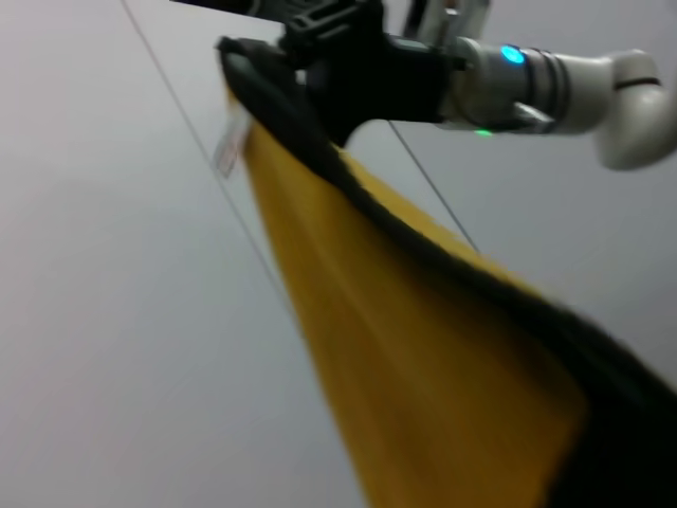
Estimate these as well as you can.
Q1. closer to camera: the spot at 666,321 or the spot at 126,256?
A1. The spot at 126,256.

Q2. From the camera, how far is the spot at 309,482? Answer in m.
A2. 0.547 m.

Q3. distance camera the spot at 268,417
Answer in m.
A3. 0.557 m.

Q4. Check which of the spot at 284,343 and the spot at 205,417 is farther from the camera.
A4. The spot at 284,343.

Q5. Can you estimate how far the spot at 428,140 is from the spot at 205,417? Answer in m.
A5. 0.566 m.

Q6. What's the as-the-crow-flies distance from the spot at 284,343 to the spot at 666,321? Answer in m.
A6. 0.462 m.

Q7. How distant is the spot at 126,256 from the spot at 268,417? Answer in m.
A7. 0.191 m.

